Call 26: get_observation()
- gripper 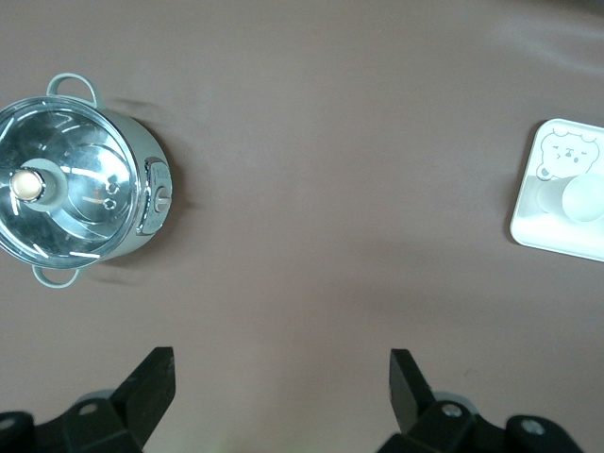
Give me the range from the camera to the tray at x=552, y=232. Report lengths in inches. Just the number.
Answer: 25.3
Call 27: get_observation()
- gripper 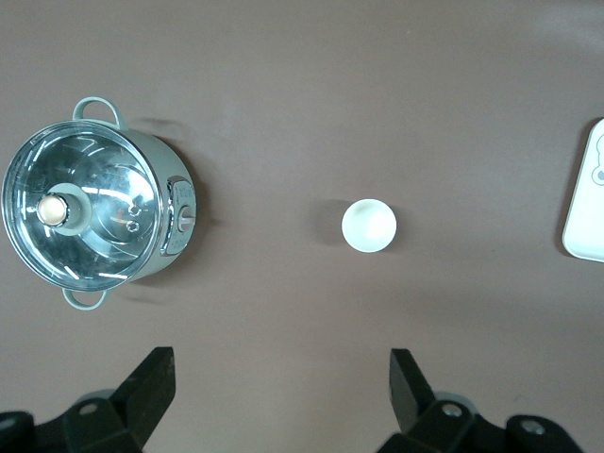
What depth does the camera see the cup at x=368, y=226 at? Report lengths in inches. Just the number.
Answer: 21.2
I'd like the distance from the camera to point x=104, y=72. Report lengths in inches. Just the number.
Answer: 24.5
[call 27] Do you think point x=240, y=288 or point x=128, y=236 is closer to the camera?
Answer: point x=128, y=236
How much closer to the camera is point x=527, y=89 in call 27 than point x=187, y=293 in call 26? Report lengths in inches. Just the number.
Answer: 4.2
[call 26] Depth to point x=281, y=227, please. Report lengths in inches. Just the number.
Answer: 25.6
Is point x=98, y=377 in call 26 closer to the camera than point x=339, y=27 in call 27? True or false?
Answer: false
